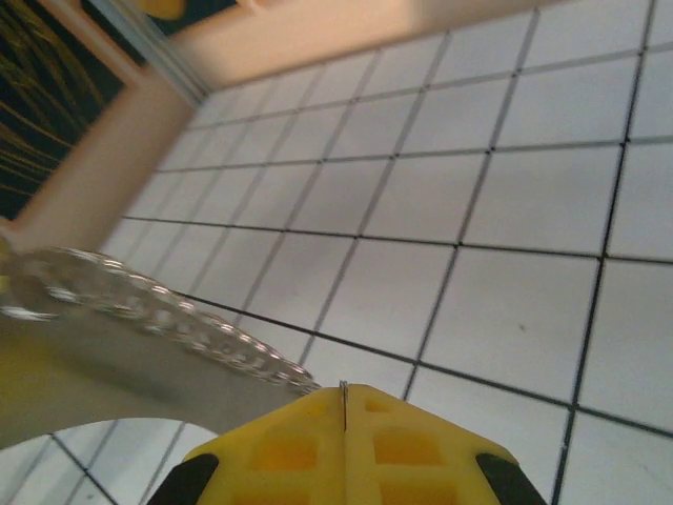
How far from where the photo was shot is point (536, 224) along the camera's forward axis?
1.002 ft

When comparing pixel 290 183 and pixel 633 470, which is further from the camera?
pixel 290 183

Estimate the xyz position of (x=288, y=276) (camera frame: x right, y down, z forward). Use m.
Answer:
(-0.047, 0.019, 0.416)

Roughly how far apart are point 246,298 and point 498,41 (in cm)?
38.3

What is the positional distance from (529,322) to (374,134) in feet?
0.924

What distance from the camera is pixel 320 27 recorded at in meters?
0.604

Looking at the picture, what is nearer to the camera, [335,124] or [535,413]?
[535,413]

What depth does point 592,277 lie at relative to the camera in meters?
0.266

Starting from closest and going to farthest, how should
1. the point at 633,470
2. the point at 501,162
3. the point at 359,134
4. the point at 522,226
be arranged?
the point at 633,470 < the point at 522,226 < the point at 501,162 < the point at 359,134

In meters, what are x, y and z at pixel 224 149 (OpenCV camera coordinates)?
(-0.175, -0.168, 0.650)

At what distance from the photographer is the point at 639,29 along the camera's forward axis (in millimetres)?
353

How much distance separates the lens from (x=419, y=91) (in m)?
0.470

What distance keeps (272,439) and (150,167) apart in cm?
82.2

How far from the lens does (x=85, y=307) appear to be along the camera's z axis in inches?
4.15

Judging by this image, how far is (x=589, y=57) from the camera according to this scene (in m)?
0.366

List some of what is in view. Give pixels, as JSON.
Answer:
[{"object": "key", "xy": [344, 386]}]

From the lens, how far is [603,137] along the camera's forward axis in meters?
0.316

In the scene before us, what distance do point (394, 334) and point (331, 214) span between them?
0.162 m
